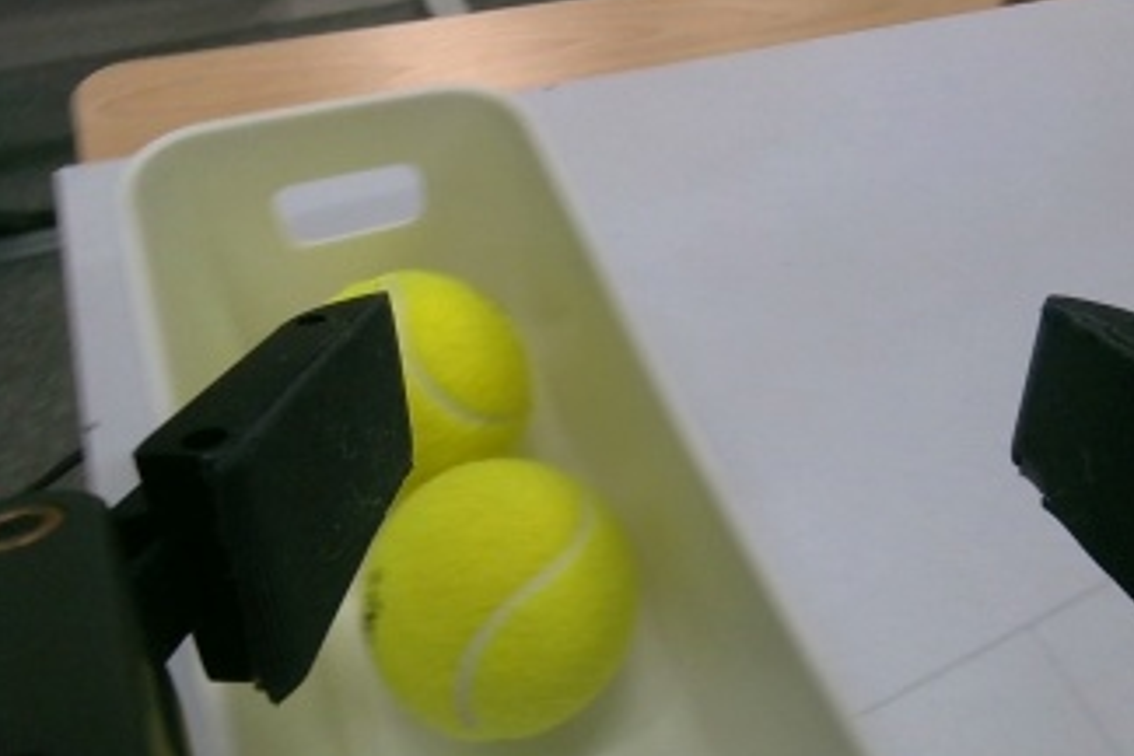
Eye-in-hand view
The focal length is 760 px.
Input: What is the depth value of the tennis ball at <502, 593>?
[A] 0.347 meters [B] 0.171 meters
Output: B
Input: What does the tennis ball at <502, 593> measure across?
[A] 0.029 meters [B] 0.064 meters [C] 0.043 meters
Output: B
